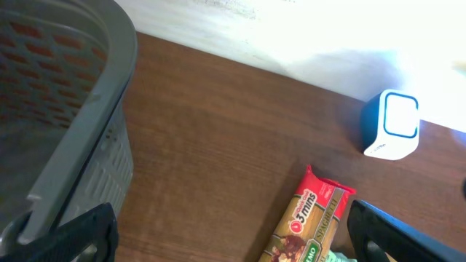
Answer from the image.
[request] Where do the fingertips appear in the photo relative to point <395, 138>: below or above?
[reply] Below.
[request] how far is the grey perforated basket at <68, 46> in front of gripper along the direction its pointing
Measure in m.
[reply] 0.169 meters.
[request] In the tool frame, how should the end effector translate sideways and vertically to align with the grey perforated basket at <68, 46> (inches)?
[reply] Left 6.3 inches and up 1.9 inches.
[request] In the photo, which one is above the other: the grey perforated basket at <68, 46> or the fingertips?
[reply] The grey perforated basket at <68, 46>.
